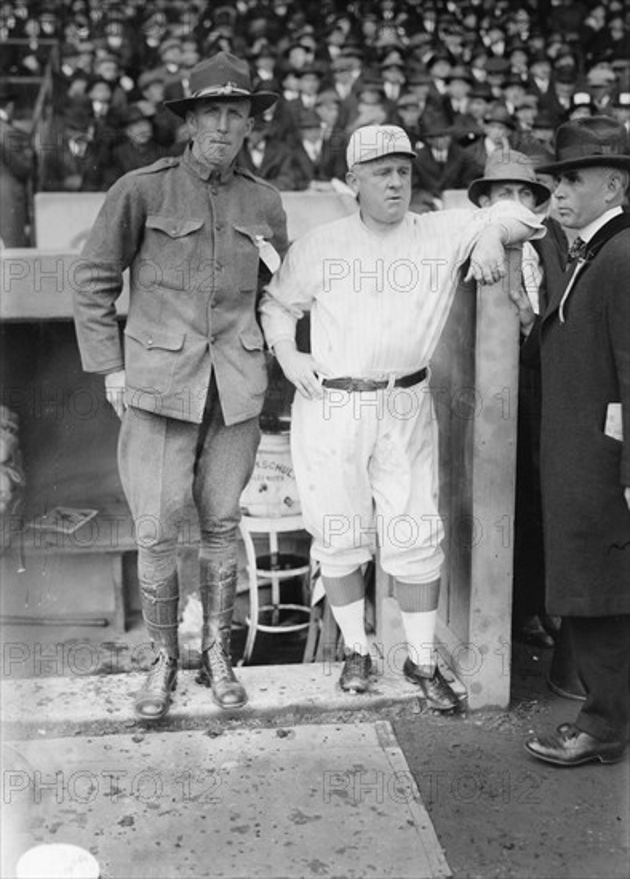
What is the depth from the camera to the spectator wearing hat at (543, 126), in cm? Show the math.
Edges: (547, 111), (541, 143)
Actual size across the line of sight ≈ 31.0 cm
Size in pixels = √((547 - 541)² + (143 - 111)²) = 33 px
Focal length ≈ 1090 px
Depth = focal length · actual size / size in pixels = 1090 · 31.0 / 33 = 1023.9 cm
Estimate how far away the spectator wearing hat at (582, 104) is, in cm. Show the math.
Edges: (582, 89), (582, 118)
Actual size across the line of sight ≈ 28.8 cm
Size in pixels = 118 - 89 = 29 px
Depth = focal length · actual size / size in pixels = 1090 · 28.8 / 29 = 1082.5 cm
